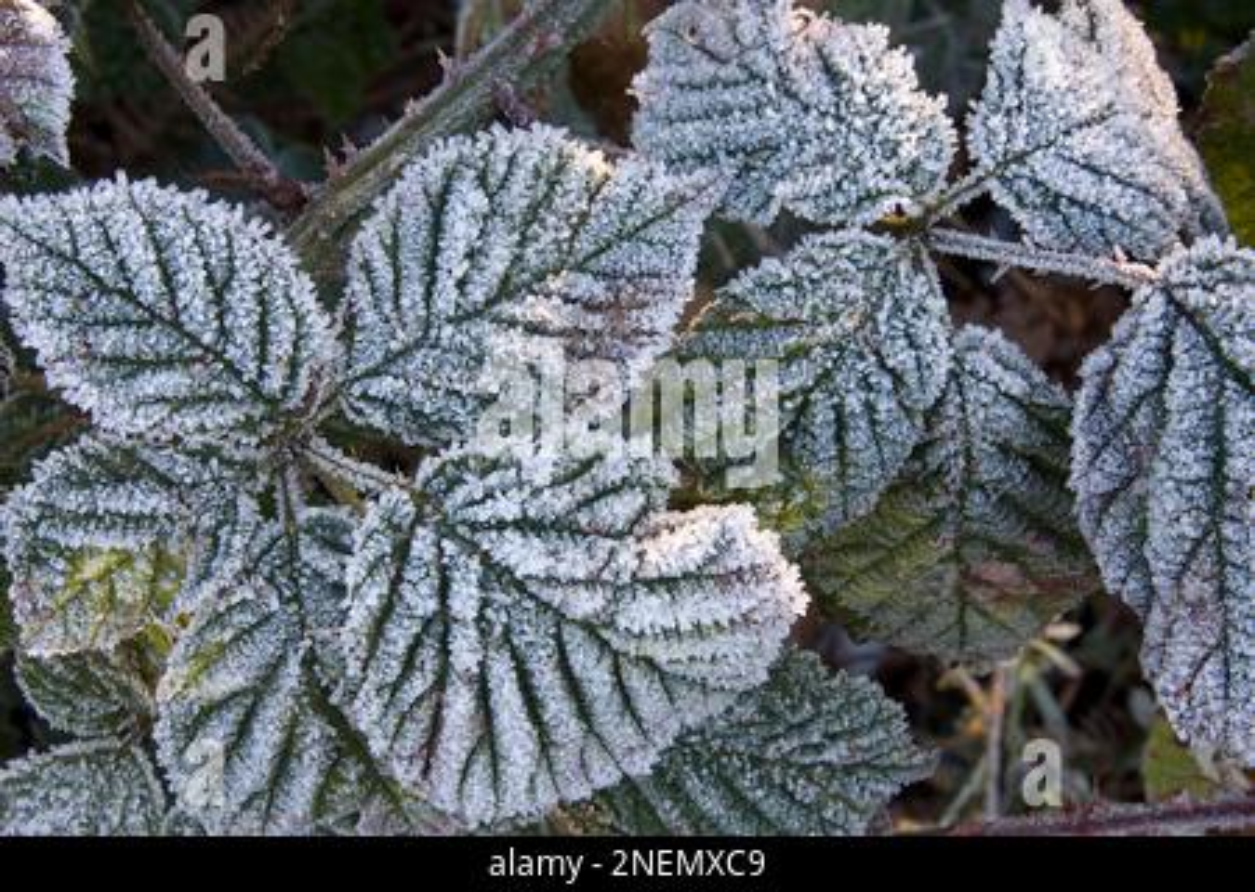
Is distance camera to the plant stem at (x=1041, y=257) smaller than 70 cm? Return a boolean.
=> true
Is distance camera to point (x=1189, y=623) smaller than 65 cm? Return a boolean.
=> true
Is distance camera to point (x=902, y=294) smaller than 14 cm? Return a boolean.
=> false
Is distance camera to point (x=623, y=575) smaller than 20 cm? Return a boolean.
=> false
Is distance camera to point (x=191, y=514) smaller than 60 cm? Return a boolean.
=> true
